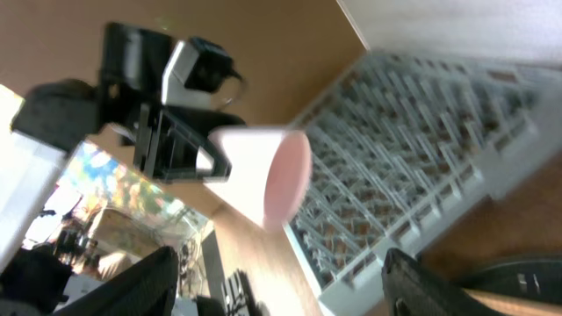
What is the depth value of point (243, 258), in millimetres? Reply in plain English. Point (243, 258) sits about 750 mm away.
How much farther than point (416, 75) is point (206, 209) from the camera, in millimetres? Reply in plain English. Around 393 mm, I think.
the depth at point (335, 76), in millimetres? Reply in plain English. Maybe 941 mm.
Tell me the distance between point (512, 36) and point (206, 209). Answer in millimetres. Reply in plain English. It's about 950 mm.
How much larger is the depth of point (512, 36) than that of point (32, 169), in millimetres? Reply in plain English. It's 231 mm deeper.
What distance separates point (416, 75) from point (243, 258), in millimetres? Reply in plain English. Roughly 614 mm in a straight line.
In three-dimensional space, how far apart are point (558, 91) and point (32, 169), in millimetres? Reply in plain English. Approximately 649 mm.
how far away is point (558, 91) from the camera in this shot
Answer in millimetres. Reply in plain English. Around 383 mm.
